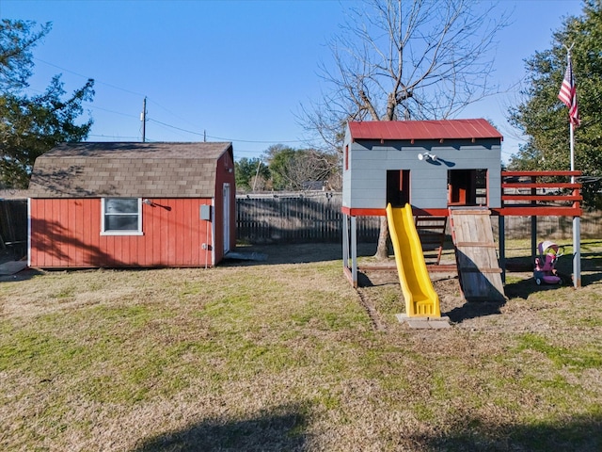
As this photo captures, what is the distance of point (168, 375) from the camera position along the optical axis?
415 cm

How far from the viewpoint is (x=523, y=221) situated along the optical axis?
53.5 ft

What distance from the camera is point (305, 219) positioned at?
52.4 ft

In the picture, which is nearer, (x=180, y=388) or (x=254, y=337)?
(x=180, y=388)

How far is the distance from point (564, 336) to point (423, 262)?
85.5 inches

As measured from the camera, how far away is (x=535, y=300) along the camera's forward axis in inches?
281

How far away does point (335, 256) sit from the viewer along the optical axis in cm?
1245

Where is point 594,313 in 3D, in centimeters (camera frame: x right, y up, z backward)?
(427, -126, -629)

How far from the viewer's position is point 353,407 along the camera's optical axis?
3479 millimetres

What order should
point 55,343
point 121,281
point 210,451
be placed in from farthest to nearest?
point 121,281 → point 55,343 → point 210,451

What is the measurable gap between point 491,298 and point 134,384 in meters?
5.51

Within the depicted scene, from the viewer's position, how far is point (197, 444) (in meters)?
2.99

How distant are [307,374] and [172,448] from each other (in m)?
1.51

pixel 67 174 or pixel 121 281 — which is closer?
pixel 121 281

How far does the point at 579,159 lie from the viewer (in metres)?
11.8

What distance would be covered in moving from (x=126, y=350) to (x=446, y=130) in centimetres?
687

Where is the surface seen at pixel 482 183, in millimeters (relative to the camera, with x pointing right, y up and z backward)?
(5032, 1189, -12023)

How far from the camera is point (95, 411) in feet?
11.3

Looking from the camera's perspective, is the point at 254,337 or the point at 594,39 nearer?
the point at 254,337

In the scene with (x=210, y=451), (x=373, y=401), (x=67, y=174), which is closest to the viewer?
(x=210, y=451)

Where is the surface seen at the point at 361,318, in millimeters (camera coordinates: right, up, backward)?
(853, -1303, -6086)

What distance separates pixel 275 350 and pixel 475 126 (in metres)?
6.34

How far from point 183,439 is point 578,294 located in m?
7.20
